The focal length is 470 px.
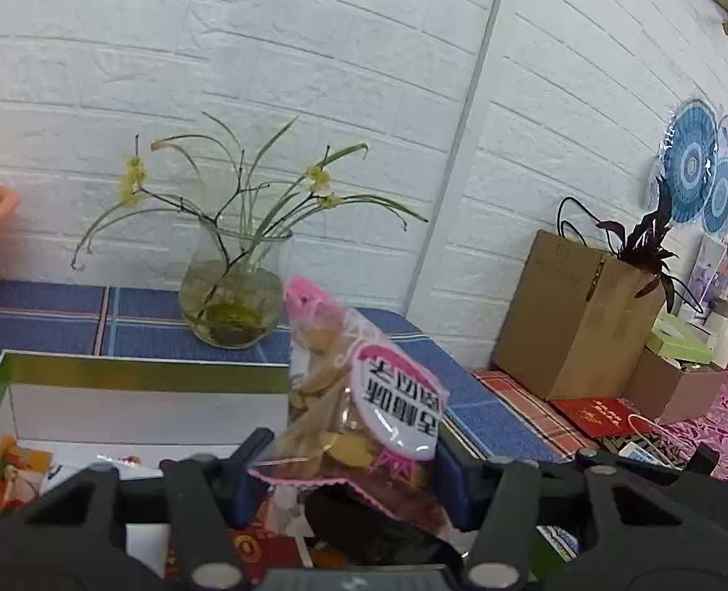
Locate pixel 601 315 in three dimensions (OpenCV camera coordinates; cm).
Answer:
(36.9, 2.7, 66.6)

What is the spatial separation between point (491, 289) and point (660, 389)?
1.253 feet

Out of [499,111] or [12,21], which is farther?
[499,111]

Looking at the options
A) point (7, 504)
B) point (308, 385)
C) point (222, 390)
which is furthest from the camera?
point (222, 390)

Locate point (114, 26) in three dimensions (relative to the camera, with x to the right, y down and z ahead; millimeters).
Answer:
(-265, -294, 394)

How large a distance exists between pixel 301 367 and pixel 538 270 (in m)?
0.67

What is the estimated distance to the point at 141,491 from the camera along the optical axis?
0.09 metres

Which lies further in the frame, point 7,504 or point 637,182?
point 637,182

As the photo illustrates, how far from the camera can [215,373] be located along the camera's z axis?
28.4cm

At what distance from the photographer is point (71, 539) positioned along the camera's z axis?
0.06 meters

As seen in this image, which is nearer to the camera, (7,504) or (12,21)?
(7,504)

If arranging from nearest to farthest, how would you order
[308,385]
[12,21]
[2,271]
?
[308,385] < [12,21] < [2,271]

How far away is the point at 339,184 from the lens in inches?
22.92

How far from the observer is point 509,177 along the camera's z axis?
26.84 inches

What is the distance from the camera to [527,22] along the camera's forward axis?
1.918 ft

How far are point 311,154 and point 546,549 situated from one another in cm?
48.6

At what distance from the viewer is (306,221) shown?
583mm

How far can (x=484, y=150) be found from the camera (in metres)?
0.65

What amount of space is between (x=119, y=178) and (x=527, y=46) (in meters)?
0.58

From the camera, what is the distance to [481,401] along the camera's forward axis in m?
0.48

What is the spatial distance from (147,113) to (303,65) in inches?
7.35

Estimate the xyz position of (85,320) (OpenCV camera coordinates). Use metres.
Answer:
(-0.281, 0.021, 0.416)

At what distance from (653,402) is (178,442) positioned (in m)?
0.81
